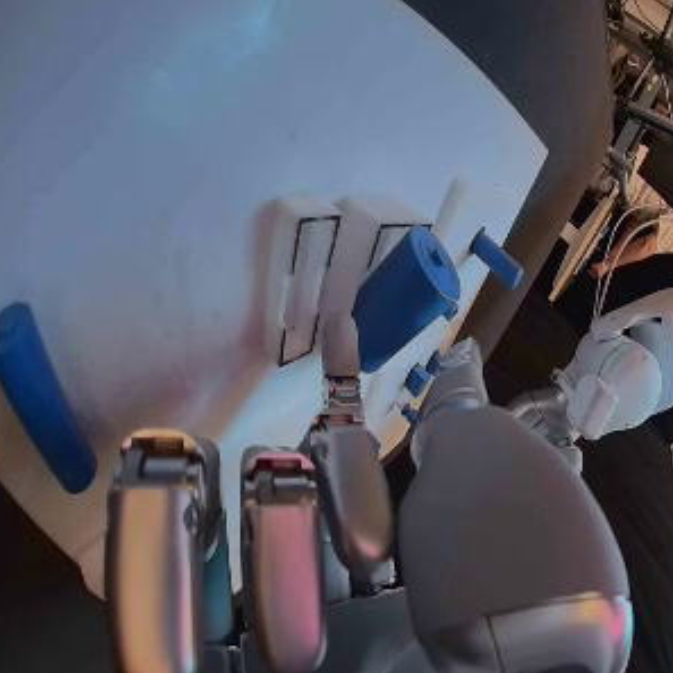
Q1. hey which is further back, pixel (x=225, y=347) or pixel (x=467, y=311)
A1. Pixel (x=467, y=311).

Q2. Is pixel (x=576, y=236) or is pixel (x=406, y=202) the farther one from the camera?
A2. Pixel (x=576, y=236).

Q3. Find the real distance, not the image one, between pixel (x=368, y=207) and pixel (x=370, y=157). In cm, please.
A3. 1.8 cm.

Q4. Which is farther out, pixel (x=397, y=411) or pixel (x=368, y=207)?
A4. Pixel (x=397, y=411).

